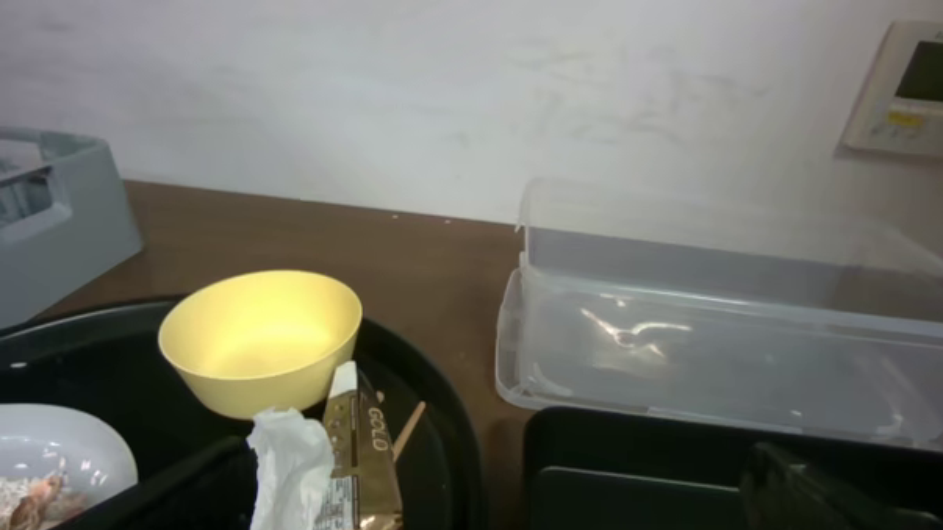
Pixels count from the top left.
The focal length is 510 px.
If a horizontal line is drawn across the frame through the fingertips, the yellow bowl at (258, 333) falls above it.
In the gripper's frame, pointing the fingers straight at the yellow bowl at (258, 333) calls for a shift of 6.9 inches left and 4.7 inches down.
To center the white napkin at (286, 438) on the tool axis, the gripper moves 3.6 inches left and 3.3 inches down.
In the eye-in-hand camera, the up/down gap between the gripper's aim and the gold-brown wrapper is 4.6 inches down.
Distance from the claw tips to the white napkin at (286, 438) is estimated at 6.2 inches.
